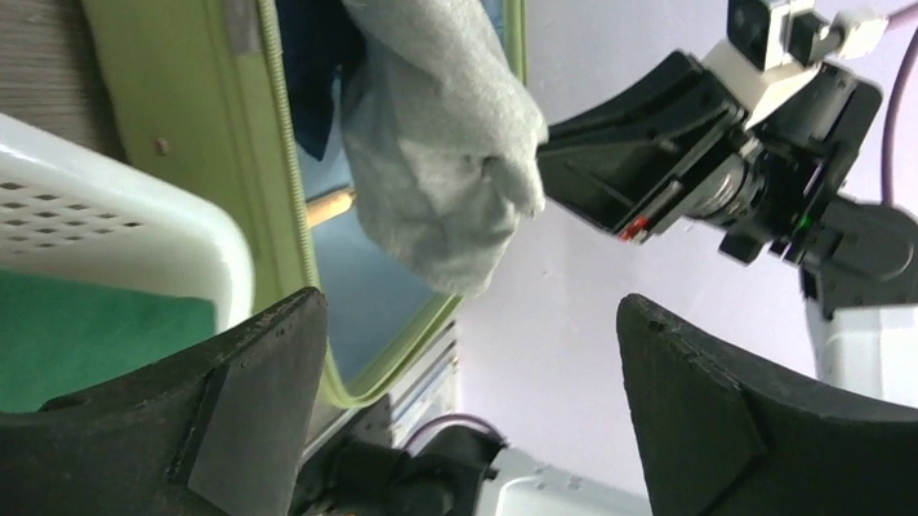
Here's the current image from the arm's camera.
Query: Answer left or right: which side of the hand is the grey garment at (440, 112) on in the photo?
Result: Left
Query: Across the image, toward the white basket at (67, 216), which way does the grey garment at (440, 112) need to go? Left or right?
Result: Left
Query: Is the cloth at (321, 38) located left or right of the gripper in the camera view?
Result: Left
